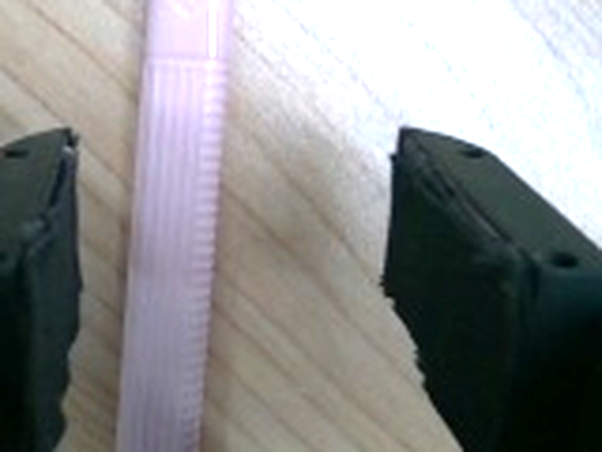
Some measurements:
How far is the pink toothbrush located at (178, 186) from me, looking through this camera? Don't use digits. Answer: Thirteen centimetres
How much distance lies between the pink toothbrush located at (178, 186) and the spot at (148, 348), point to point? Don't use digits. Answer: Three centimetres
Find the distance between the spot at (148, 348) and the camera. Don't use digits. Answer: Thirteen centimetres
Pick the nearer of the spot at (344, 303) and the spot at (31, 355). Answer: The spot at (31, 355)
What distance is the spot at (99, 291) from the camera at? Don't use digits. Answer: Thirteen centimetres
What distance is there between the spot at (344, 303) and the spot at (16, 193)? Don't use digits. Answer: Seven centimetres
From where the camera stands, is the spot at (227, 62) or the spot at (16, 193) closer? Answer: The spot at (16, 193)
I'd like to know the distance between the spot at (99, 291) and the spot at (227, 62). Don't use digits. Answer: Four centimetres
